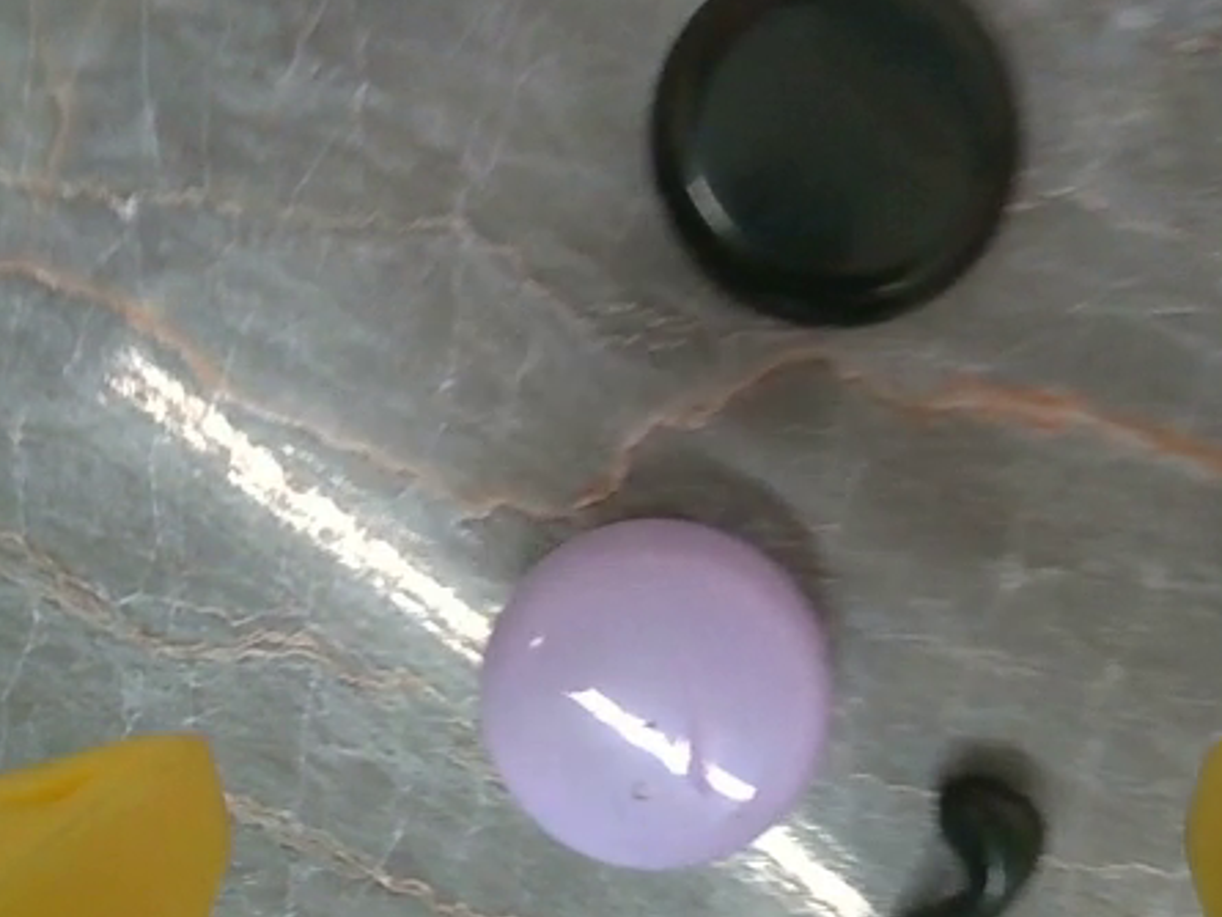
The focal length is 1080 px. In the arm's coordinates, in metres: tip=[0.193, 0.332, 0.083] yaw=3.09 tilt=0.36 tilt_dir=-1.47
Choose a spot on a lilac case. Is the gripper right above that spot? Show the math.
Lilac case: pixel (654, 693)
Going straight down, the gripper lands at: (727, 602)
Error right in the picture ≈ -0.009 m
Error up in the picture ≈ -0.012 m
Picture right, in the arm's axes = (cos(yaw), sin(yaw)) = (cos(3.09), sin(3.09)) = (-0.999, 0.052)
Picture up, in the arm's axes = (-sin(yaw), cos(yaw)) = (-0.052, -0.999)
Move = error right * picture right + error up * picture up = -0.009 * (-0.999, 0.052) + (-0.012) * (-0.052, -0.999) = (0.010, 0.012) m
Goal = tip + move = (0.193, 0.332) + (0.010, 0.012) = (0.203, 0.344) m
Distance to move = sqrt(0.010^2 + 0.012^2) = 0.016 m
Lined up (within 0.02 m)? 0.016 < 0.02, so yes
